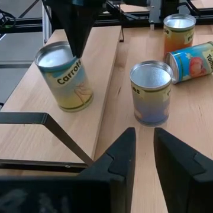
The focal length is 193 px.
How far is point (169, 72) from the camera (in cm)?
30.4
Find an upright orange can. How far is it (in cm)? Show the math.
Location: (179, 29)
Edge pixels: (164, 35), (193, 35)
Apparent span = 193 - 164 = 29 px
Real span ≈ 6.0 cm
Depth = focal length * real span / apparent span = 193 * 6.0 / 29 = 39.9 cm
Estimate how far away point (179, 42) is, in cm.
40.6
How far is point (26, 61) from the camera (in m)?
1.993
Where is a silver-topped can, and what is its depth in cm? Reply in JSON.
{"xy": [149, 91], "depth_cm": 28.8}
